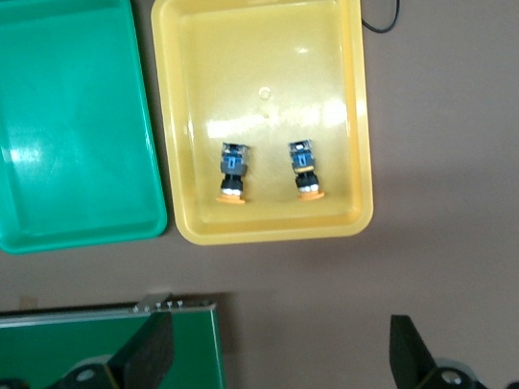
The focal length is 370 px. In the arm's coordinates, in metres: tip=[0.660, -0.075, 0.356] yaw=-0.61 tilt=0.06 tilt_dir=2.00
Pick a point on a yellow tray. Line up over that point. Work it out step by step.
Yellow tray: at (259, 56)
Where the gripper would land: (312, 210)
Error right in the image ~ -0.068 m
Error up in the image ~ 0.210 m
Image right, in the arm's axes = (cos(yaw), sin(yaw)) = (cos(-0.61), sin(-0.61)) = (0.820, -0.573)
Image up, in the arm's axes = (-sin(yaw), cos(yaw)) = (0.573, 0.820)
Move = error right * image right + error up * image up = -0.068 * (0.820, -0.573) + 0.210 * (0.573, 0.820) = (0.065, 0.211) m
Target = tip + move = (0.660, -0.075) + (0.065, 0.211) = (0.725, 0.136) m
Length of the move = sqrt(0.065**2 + 0.211**2) = 0.221 m
Lined up before moving (within 0.02 m)? 0.221 >= 0.02, so no
